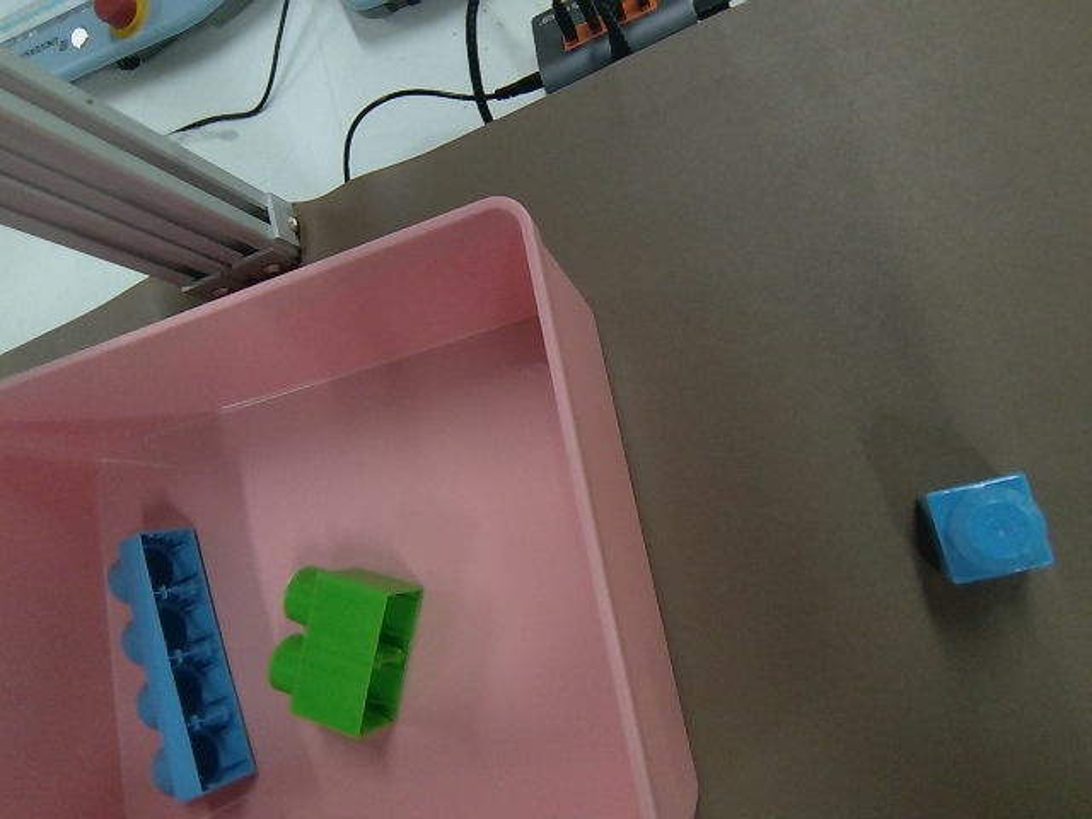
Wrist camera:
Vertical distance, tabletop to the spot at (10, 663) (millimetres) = 54
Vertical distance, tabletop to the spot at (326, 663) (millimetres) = 31
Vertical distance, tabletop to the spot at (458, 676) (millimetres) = 0
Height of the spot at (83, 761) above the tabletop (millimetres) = 22
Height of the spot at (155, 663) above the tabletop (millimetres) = 32
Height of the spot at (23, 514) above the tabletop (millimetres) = 43
